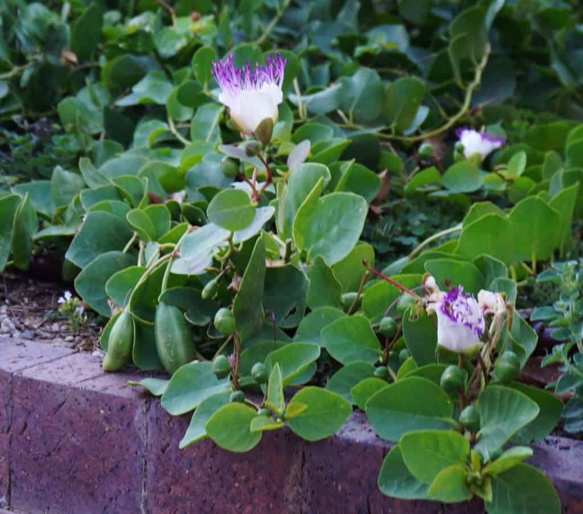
Input: 1 centimetre wide hole, the elongated green fruit located at x=173, y=337 pass or not
(Y/N)
Output: N
Input: What would a ruler say the green leaf located at x=250, y=294 is, lengthwise? Answer in cm. Round it. Write numbers in words.
Output: Seven centimetres
Input: Can you estimate how far the brick located at x=219, y=472 is from the elongated green fruit located at x=173, y=337? Answer in cm. Round it. Write numbers in words.
Output: Nine centimetres
Input: How far does the camera sit from the elongated green fruit located at x=173, y=337? Answer in cm. Round it. Write numbers in words.
Output: Seventy-four centimetres
Input: Length of the elongated green fruit located at x=173, y=337? Answer in cm. Round it. Write numbers in words.
Output: Four centimetres
